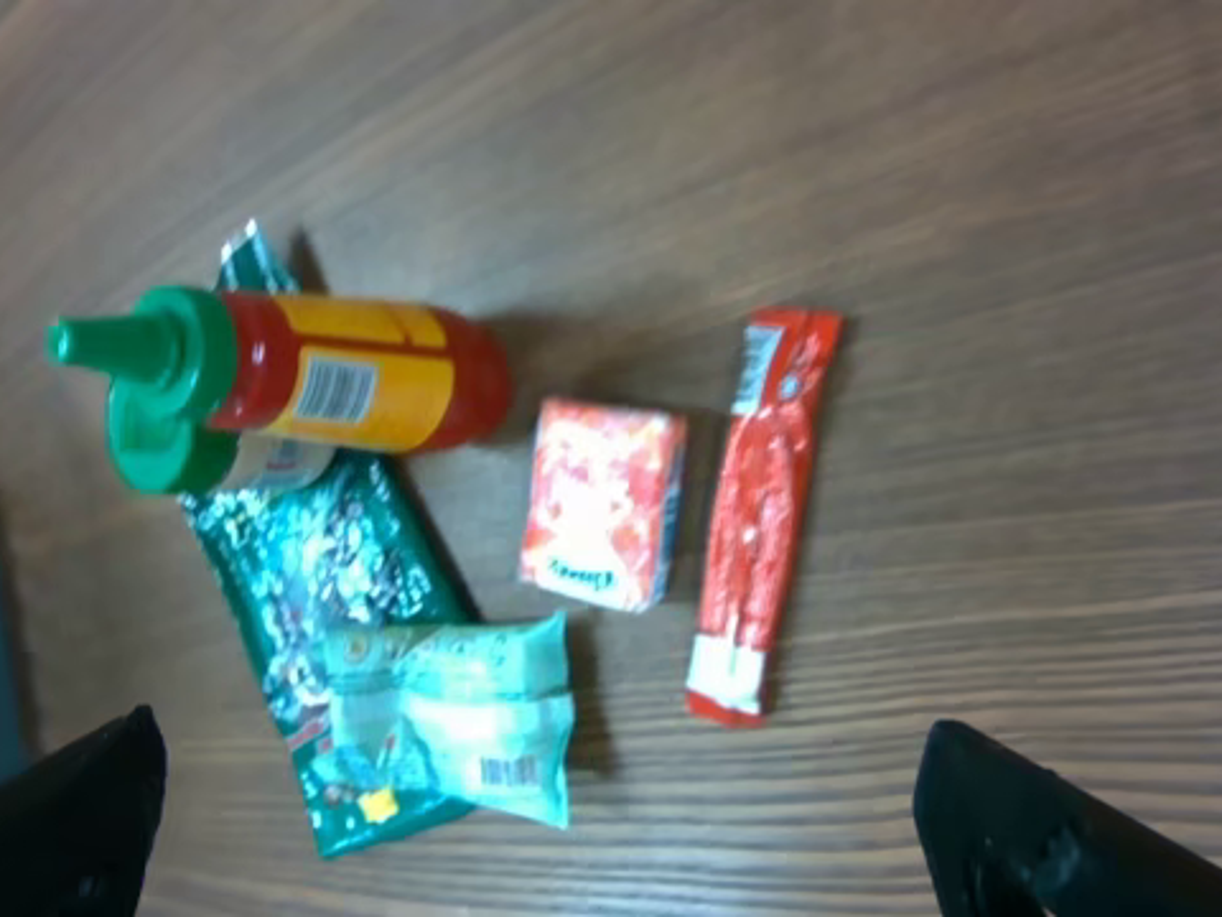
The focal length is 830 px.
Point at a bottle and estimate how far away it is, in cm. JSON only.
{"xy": [370, 373], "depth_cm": 28.2}
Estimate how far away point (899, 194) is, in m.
0.277
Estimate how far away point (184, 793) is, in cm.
48.7
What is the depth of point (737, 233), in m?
0.307
